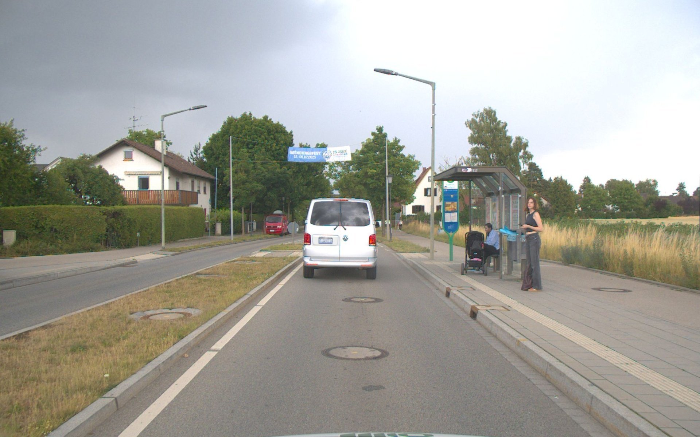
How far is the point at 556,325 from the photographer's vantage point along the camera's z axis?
7710 mm

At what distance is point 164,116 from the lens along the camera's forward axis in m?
27.9

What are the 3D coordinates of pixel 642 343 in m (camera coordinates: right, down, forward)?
(3.23, 1.38, 6.64)

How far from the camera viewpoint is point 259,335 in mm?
7681

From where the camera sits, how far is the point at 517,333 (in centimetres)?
722

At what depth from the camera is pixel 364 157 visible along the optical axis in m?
45.6

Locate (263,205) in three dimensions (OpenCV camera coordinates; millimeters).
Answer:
(-7887, -808, 50185)

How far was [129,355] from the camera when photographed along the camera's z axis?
6.21 meters

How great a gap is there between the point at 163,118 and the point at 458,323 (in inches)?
893

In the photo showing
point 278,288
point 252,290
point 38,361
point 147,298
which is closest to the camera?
point 38,361

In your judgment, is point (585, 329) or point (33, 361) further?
point (585, 329)

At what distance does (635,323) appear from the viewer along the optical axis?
800cm

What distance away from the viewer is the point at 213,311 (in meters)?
8.74

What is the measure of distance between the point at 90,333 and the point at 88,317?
1.18 m

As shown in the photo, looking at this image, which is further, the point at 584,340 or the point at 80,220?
the point at 80,220

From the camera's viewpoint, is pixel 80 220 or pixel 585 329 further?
pixel 80 220

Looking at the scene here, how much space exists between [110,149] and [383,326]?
51171mm

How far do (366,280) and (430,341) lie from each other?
7031 mm

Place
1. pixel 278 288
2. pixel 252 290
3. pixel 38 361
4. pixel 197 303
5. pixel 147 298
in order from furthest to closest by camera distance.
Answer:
pixel 278 288 → pixel 252 290 → pixel 147 298 → pixel 197 303 → pixel 38 361

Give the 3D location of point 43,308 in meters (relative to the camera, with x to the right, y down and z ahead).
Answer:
(-5.51, 1.58, 10.39)

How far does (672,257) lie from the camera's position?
13.4 meters

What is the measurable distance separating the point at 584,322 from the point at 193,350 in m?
5.13

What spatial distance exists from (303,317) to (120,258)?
657 inches
